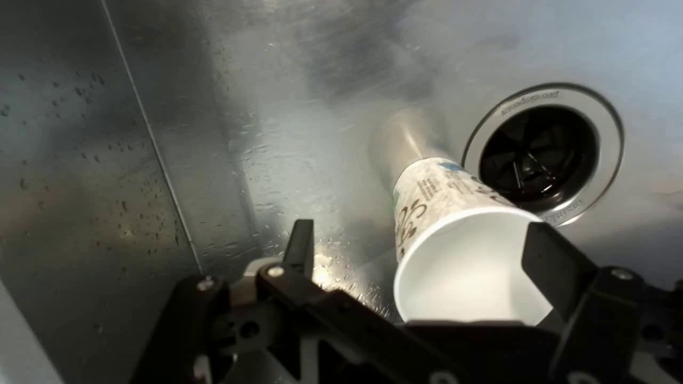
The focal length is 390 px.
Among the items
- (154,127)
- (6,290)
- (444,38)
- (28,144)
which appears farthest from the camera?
(154,127)

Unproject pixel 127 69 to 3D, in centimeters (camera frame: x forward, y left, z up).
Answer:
(27.0, 15.0, 8.6)

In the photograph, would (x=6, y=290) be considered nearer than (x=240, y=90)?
Yes

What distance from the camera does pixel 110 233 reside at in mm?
233

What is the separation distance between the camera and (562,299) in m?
0.133

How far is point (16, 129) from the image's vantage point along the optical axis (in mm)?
177

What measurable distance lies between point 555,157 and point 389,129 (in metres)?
0.143

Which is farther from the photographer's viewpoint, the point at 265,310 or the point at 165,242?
the point at 165,242

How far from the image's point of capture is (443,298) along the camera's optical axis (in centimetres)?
22.8

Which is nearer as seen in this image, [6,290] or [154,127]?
[6,290]

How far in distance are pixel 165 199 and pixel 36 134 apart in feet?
0.385

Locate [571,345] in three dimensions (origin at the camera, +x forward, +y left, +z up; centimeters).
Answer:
(7.8, -4.5, -3.0)

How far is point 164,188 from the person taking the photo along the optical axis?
301 millimetres

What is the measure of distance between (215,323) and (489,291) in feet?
0.586

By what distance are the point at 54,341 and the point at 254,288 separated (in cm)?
13.5

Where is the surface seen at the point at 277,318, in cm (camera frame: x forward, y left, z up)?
(11.3, 1.9, -3.6)

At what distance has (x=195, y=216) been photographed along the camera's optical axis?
12.57 inches

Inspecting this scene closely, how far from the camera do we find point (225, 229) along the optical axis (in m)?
0.325

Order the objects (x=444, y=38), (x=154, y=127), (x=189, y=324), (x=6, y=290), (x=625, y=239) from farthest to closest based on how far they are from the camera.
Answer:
1. (x=625, y=239)
2. (x=154, y=127)
3. (x=444, y=38)
4. (x=6, y=290)
5. (x=189, y=324)

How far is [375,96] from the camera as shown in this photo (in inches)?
10.86

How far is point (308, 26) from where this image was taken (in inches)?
10.17

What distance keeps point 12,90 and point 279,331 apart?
17.0cm

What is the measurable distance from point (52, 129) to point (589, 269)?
24.5cm
